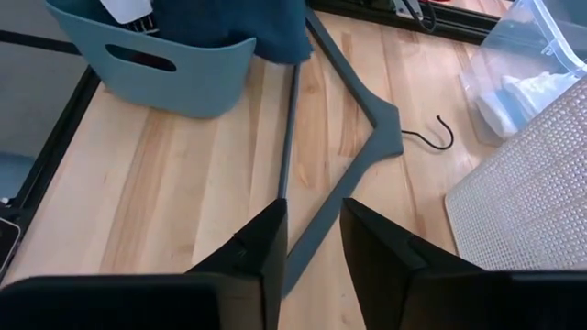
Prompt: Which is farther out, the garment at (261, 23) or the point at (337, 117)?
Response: The point at (337, 117)

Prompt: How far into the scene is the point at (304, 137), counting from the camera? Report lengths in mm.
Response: About 360 millimeters

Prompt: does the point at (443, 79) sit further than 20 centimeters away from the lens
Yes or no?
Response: Yes

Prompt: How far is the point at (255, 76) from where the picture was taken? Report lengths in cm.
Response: About 39.3 centimeters

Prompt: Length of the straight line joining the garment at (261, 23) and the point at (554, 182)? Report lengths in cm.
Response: About 27.7 centimeters

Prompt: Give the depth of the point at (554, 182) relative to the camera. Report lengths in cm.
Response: About 22.1 centimeters

